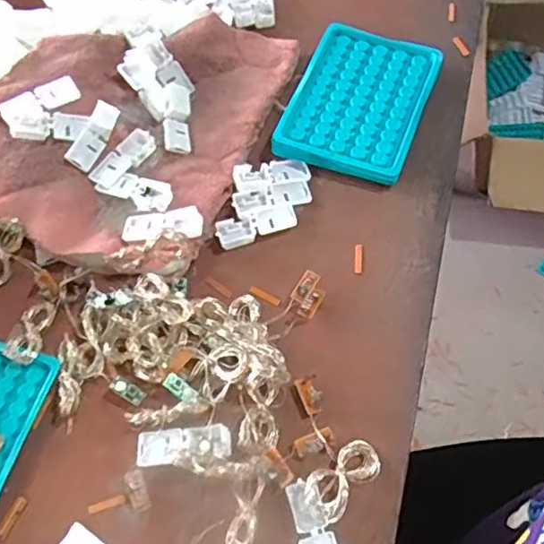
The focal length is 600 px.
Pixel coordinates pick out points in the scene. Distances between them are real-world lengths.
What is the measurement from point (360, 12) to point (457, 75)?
0.103 m

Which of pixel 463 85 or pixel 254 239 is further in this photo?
pixel 463 85

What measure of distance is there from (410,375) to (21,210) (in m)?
0.288

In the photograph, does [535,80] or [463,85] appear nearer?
[463,85]

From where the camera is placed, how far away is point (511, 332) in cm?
113.2

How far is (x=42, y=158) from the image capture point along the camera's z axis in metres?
0.429

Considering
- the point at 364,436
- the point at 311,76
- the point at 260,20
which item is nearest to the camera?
the point at 364,436

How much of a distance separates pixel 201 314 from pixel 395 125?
203 millimetres

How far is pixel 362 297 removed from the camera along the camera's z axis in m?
0.397

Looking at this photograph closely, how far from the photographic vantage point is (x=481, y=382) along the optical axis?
1089 mm

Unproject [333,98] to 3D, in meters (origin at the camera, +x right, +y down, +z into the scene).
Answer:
(0.048, -0.134, 0.460)

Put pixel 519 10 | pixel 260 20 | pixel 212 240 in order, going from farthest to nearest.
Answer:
pixel 519 10
pixel 260 20
pixel 212 240

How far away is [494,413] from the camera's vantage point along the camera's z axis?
41.80 inches

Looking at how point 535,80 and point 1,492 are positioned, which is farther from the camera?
point 535,80

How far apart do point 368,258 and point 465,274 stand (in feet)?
2.799

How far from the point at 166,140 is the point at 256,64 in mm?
108

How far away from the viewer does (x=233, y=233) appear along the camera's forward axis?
42.3 centimetres

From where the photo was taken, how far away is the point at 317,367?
14.41 inches

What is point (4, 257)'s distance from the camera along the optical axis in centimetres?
42.0

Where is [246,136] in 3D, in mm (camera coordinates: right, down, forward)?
(-19, -103, 456)

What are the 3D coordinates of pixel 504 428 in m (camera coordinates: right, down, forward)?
(0.409, 0.276, 1.053)

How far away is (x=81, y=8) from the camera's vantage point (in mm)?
532

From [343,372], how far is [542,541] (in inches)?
5.29
